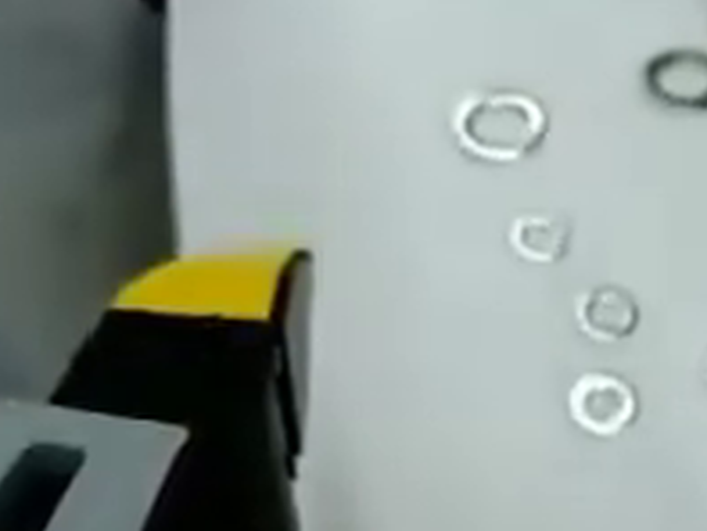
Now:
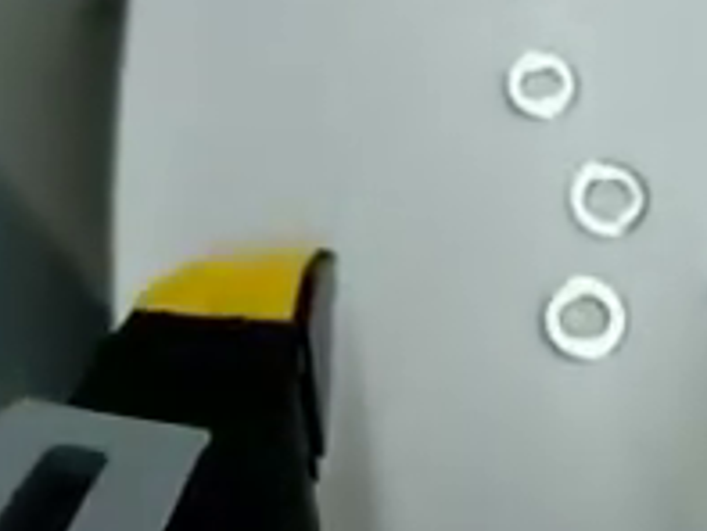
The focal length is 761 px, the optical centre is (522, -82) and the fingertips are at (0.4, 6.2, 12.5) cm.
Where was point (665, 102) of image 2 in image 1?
[641, 237]
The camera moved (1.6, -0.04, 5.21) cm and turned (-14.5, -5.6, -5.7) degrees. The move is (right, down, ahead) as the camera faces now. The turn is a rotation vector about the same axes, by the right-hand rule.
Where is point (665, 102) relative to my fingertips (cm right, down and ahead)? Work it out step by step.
Same point in image 1: (641, 237)
Lens distortion: too large to triangulate
Estimated depth ≈ 19.1 cm
Right of the camera ≈ 3.7 cm
Down from the camera ≈ 4.8 cm
From the fingertips = (right, down, depth) - fingertips = (3.7, 4.8, 19.1) - (0.4, 6.2, 12.5) = (3.3, -1.4, 6.6) cm
Is that point where the fingertips would close? no
